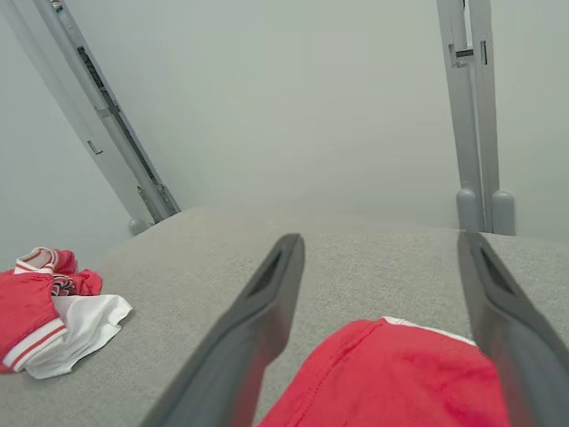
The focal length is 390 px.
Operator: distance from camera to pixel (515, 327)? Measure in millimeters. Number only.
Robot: 70
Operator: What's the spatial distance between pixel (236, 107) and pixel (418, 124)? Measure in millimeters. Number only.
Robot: 461
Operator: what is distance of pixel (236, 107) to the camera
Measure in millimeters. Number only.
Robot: 964
